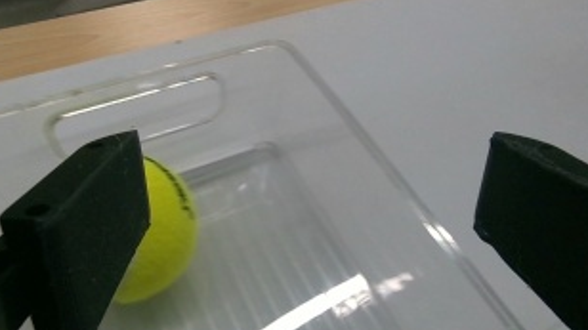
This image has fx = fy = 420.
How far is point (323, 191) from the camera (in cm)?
24.5
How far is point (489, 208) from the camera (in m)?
0.095
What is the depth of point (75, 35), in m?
0.359
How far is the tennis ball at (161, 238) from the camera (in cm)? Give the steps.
Actual size ≈ 5.3 cm
Endpoints: (149, 297), (175, 176)
Size in pixels = sqrt((175 - 149)^2 + (297 - 176)^2) = 124 px
Distance = focal length * actual size / size in pixels = 420 * 5.3 / 124 = 18.0 cm
